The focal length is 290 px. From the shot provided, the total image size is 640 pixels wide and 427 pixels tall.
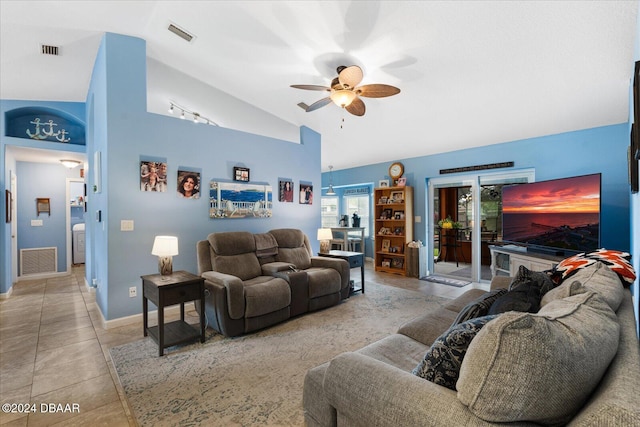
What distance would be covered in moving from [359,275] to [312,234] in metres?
1.38

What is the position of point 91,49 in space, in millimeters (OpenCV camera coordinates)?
(-2724, -1955, 3484)

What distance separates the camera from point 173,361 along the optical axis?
2482mm

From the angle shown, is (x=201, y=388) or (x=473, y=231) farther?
(x=473, y=231)

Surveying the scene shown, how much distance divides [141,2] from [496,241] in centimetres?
611

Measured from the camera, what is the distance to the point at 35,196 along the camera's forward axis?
18.3 ft

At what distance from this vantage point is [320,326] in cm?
321

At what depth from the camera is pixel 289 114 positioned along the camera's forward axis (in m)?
4.90

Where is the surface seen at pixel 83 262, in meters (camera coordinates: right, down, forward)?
(-5.64, 1.17, 6.96)

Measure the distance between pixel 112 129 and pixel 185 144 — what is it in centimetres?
78

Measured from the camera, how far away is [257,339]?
2889 mm

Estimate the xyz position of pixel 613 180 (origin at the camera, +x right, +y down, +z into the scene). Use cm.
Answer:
(369, -41, 367)

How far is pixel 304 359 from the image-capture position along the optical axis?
8.23 ft

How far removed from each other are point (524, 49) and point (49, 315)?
19.4ft

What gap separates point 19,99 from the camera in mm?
4281

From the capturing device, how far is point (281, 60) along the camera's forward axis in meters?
3.48

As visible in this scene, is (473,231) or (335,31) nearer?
(335,31)

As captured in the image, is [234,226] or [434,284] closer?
[234,226]

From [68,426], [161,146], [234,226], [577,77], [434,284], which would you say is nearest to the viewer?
[68,426]

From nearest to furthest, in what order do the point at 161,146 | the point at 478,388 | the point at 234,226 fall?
the point at 478,388 < the point at 161,146 < the point at 234,226

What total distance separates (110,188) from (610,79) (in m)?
5.26

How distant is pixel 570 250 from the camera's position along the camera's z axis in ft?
11.3

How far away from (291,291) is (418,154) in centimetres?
384
